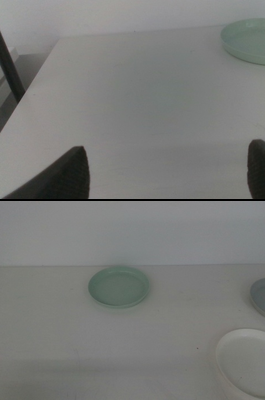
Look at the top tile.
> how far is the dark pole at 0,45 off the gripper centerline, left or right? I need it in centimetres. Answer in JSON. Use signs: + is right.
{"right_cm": -23.1}
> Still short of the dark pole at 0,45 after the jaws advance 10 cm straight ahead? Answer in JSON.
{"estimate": true}
